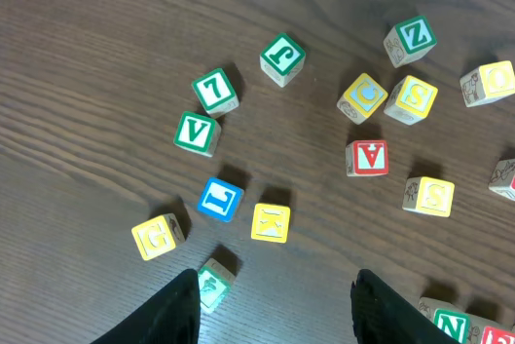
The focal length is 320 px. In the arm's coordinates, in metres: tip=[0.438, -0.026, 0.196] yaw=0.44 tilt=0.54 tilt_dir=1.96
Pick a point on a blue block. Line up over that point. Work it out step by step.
Blue block: at (220, 199)
Where the gripper would land: (266, 234)
Offset right in the image: about -0.040 m
Offset up in the image: about 0.029 m
Image right, in the arm's axes = (cos(yaw), sin(yaw)) = (cos(0.44), sin(0.44)) = (0.905, 0.426)
Image up, in the arm's axes = (-sin(yaw), cos(yaw)) = (-0.426, 0.905)
Move = offset right * image right + offset up * image up = -0.040 * (0.905, 0.426) + 0.029 * (-0.426, 0.905) = (-0.049, 0.009) m
Goal = tip + move = (0.438, -0.026) + (-0.049, 0.009) = (0.389, -0.017) m
Length of the move = sqrt((-0.049)^2 + 0.009^2) = 0.050 m
Lined up already (within 0.02 m)? 0.050 >= 0.02, so no
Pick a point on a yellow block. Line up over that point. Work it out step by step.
Yellow block: at (273, 214)
Where the gripper would land: (266, 234)
Offset right in the image: about 0.004 m
Offset up in the image: about 0.016 m
Image right, in the arm's axes = (cos(yaw), sin(yaw)) = (cos(0.44), sin(0.44)) = (0.905, 0.426)
Image up, in the arm's axes = (-sin(yaw), cos(yaw)) = (-0.426, 0.905)
Move = offset right * image right + offset up * image up = 0.004 * (0.905, 0.426) + 0.016 * (-0.426, 0.905) = (-0.003, 0.016) m
Goal = tip + move = (0.438, -0.026) + (-0.003, 0.016) = (0.435, -0.010) m
Length of the move = sqrt((-0.003)^2 + 0.016^2) = 0.016 m
Lined up already (within 0.02 m)? 0.016 < 0.02, so yes
